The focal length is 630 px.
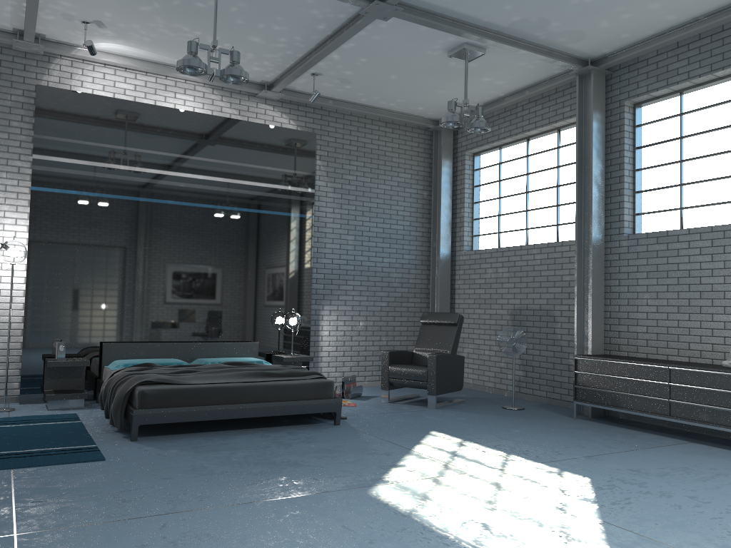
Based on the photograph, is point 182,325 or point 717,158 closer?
point 717,158

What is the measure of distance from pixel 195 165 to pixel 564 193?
4.63 m

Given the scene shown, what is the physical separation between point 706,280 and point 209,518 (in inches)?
202

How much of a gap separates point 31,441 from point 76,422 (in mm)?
841

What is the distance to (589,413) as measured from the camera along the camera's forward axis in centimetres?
690

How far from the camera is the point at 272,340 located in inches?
324

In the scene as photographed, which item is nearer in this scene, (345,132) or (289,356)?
(289,356)

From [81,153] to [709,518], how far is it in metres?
6.86

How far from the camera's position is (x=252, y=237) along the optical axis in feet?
26.7

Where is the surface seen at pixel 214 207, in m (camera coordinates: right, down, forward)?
(-1.89, -0.83, 7.92)

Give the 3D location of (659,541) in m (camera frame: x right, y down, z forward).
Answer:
(1.48, 1.34, 3.18)

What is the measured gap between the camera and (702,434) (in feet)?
20.0

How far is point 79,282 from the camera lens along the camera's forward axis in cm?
712

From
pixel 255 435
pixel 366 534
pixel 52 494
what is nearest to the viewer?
pixel 366 534

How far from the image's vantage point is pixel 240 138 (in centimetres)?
811

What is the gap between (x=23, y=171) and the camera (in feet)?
23.0

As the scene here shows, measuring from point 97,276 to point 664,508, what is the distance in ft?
20.0

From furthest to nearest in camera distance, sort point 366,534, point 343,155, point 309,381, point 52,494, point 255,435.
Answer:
point 343,155 → point 309,381 → point 255,435 → point 52,494 → point 366,534

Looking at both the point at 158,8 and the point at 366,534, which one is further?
the point at 158,8

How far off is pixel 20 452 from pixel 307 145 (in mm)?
5268

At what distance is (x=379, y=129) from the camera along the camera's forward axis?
9.34 meters

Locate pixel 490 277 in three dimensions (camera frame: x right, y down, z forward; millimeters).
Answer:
(1753, 45, 8859)

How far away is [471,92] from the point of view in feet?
27.4
